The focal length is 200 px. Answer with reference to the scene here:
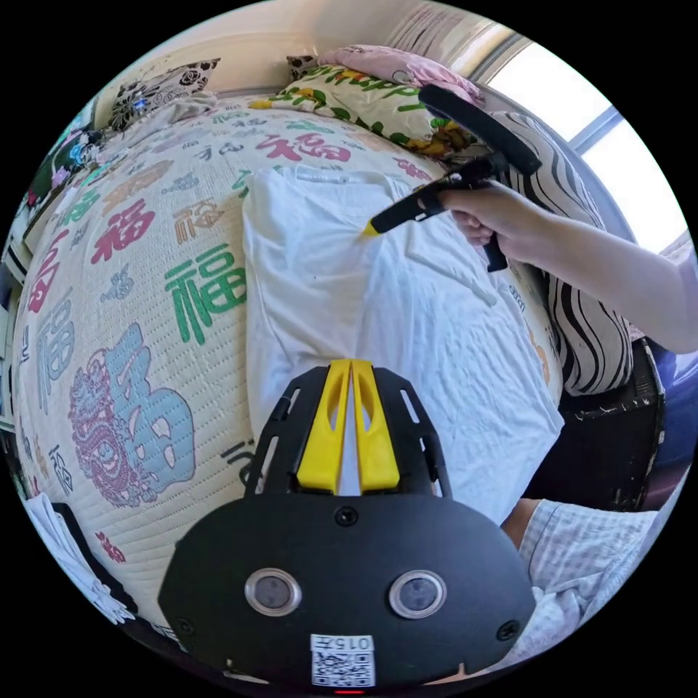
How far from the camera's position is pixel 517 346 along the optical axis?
31.1 cm

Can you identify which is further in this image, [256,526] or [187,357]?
[187,357]

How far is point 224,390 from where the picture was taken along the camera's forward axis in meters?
0.16

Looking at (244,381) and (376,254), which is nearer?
(244,381)

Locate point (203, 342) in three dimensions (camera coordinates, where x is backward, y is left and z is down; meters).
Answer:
(-0.163, 0.142, -0.013)

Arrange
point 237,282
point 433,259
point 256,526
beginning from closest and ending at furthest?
point 256,526
point 237,282
point 433,259

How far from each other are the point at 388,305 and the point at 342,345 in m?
0.08

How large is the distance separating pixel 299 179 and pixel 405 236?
0.20 metres

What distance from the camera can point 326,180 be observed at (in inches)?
10.84

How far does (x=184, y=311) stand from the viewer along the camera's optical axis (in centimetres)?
16.3

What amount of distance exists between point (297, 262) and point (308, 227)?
0.06m

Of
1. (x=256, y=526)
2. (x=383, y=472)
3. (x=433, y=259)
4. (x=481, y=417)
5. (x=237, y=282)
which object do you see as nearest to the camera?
(x=256, y=526)

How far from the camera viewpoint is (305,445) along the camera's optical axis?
0.07 meters

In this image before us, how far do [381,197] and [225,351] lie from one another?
1.191 ft

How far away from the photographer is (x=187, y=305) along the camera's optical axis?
165 mm

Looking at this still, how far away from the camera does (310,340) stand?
0.20 meters

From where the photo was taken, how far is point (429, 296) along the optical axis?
26.4cm

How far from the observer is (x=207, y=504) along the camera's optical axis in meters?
0.13

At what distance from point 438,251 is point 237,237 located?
309 millimetres

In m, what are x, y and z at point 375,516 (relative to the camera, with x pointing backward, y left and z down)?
(-0.045, -0.006, 0.044)

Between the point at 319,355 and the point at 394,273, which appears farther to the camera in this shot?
the point at 394,273

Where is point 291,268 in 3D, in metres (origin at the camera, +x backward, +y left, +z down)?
(-0.209, 0.067, -0.096)

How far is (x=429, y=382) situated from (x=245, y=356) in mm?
197
